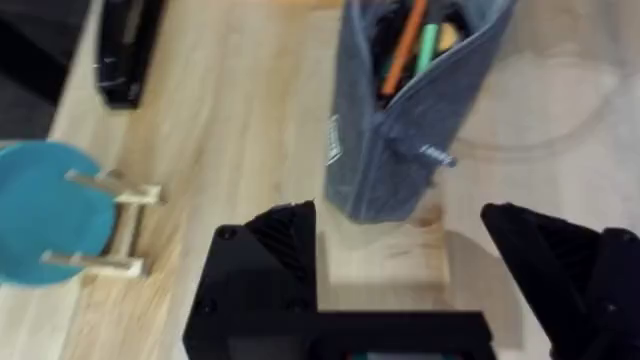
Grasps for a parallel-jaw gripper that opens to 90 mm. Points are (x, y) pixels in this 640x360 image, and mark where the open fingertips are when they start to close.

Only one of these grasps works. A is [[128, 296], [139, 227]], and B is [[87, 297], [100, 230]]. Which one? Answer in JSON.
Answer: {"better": "B", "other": "misses"}

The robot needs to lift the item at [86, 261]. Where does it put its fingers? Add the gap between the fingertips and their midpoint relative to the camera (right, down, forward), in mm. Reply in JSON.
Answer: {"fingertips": [[89, 281], [96, 244]], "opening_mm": 29, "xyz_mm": [-180, 64, 293]}

